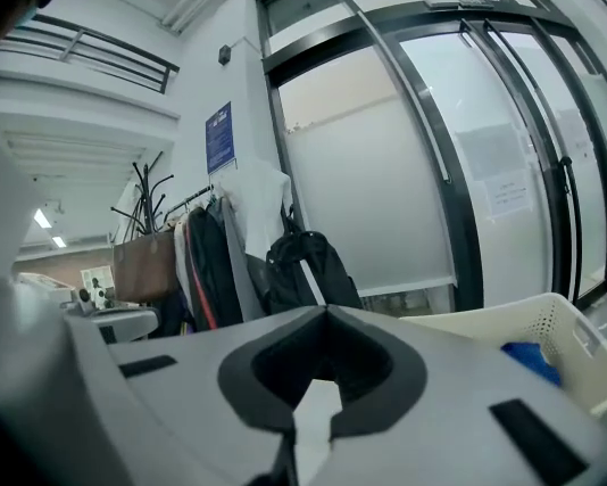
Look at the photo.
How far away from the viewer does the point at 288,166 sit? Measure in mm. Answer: approx. 1124 millimetres
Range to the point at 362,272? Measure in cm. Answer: approx. 107.0 centimetres
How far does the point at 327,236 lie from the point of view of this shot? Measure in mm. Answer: approx. 1139 millimetres
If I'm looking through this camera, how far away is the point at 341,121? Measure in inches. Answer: approx. 37.6 inches
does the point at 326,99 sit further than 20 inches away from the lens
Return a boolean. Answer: true
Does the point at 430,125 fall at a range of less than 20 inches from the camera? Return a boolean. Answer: false
